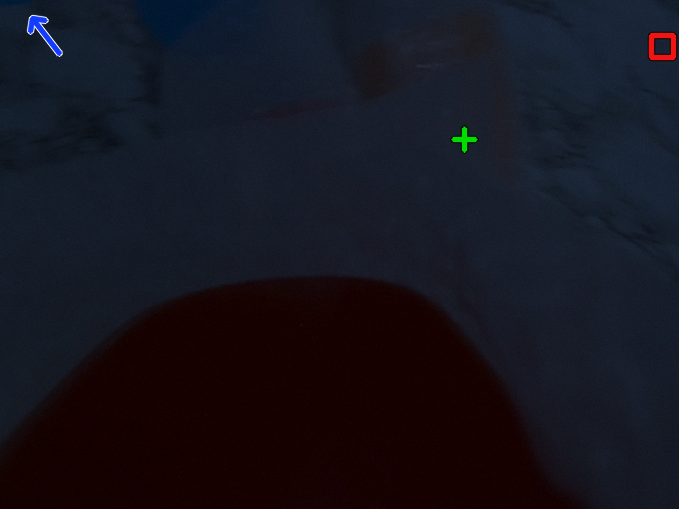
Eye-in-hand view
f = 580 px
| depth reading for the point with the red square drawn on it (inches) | 19.7 |
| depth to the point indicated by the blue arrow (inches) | 11.3 |
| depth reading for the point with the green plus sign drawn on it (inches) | 11.9 |
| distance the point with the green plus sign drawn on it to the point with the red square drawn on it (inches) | 11.8 |
